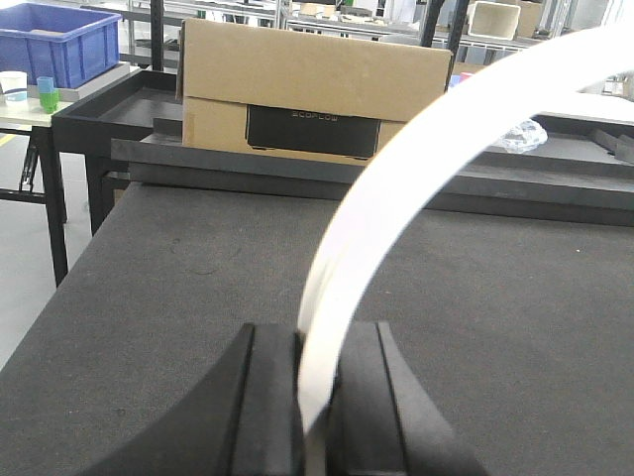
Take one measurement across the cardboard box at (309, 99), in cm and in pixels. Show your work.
Actual size: about 22.0 cm
Opposite edges: (302, 159), (317, 35)
Size in pixels = sqrt((317 - 302)^2 + (159 - 35)^2) = 125 px
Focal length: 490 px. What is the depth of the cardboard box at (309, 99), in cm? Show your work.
Depth = focal length * actual size / size in pixels = 490 * 22.0 / 125 = 86.2 cm
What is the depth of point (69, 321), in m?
0.550
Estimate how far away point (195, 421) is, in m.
0.073
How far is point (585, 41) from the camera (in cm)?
8.4
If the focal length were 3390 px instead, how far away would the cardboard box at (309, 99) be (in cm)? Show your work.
Depth = focal length * actual size / size in pixels = 3390 * 22.0 / 125 = 596.6 cm
